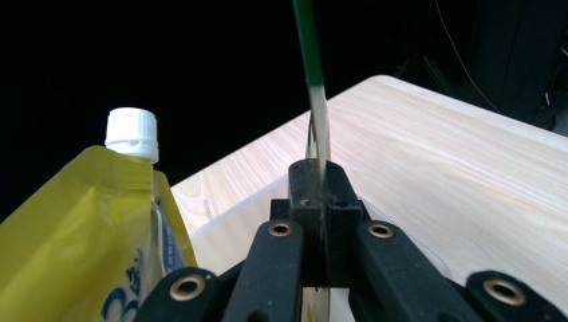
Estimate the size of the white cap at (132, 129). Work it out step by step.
Actual size ≈ 2.1 cm
Endpoints: (130, 155), (135, 108)
Apparent size = √((135 - 130)² + (155 - 108)²) = 47 px
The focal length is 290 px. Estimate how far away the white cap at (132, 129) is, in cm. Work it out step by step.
Distance from the camera = focal length × actual size / apparent size = 290 × 2.1 / 47 = 13.0 cm
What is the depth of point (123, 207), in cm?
10.5
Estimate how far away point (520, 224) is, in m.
0.240
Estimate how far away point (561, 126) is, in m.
1.072
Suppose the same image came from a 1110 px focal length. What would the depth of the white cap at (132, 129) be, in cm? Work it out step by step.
Distance from the camera = focal length × actual size / apparent size = 1110 × 2.1 / 47 = 49.6 cm
